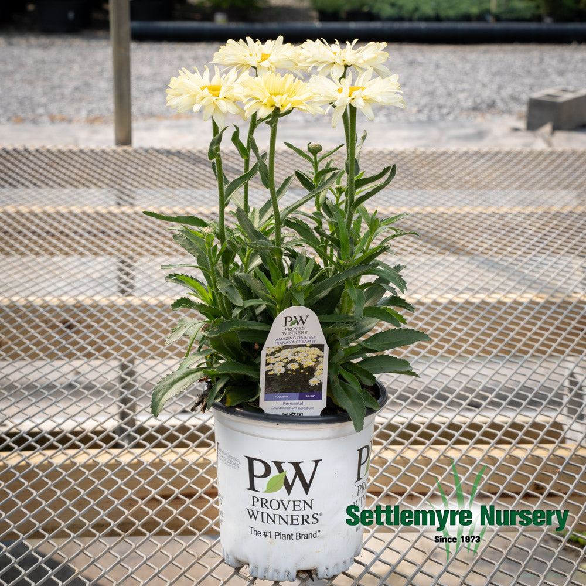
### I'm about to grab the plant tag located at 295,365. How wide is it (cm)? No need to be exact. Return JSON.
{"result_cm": 6}

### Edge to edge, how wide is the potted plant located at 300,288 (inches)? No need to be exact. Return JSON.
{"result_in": 9}

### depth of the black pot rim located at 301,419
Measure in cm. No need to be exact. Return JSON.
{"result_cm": 99}

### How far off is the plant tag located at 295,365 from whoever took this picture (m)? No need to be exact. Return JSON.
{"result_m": 0.99}

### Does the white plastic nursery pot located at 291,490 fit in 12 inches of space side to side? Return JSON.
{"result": true}

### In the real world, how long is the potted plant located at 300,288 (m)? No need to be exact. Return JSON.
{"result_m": 0.53}

